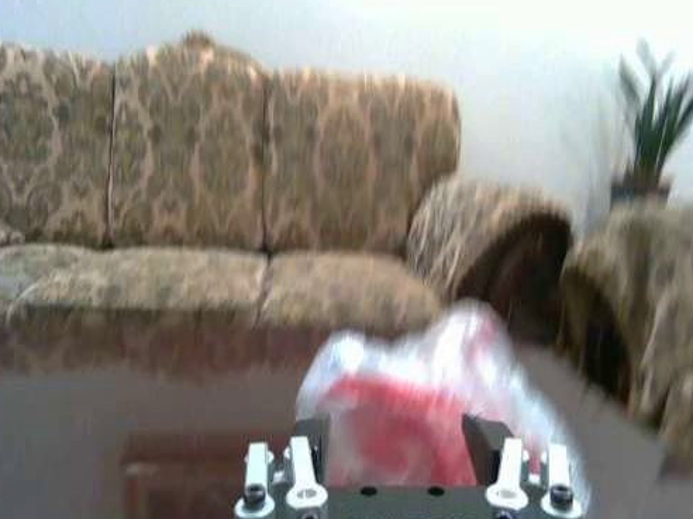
Query: When you look at this photo, can you tell me which of the two, point (334,33) or point (227,199), is positioned farther away from the camera that took it?
Result: point (334,33)
Query: I need to know: is point (651,154) over 0.8 m from the camera? Yes or no?
Result: Yes
Query: Which is nearer in depth, point (588,260) or point (635,162)?
Result: point (588,260)
Query: depth from camera for point (569,135)
Report lengths in m. Number only.
Result: 2.18
Query: Is the camera more than 4 m away from point (434,14)? Yes or no?
Result: No
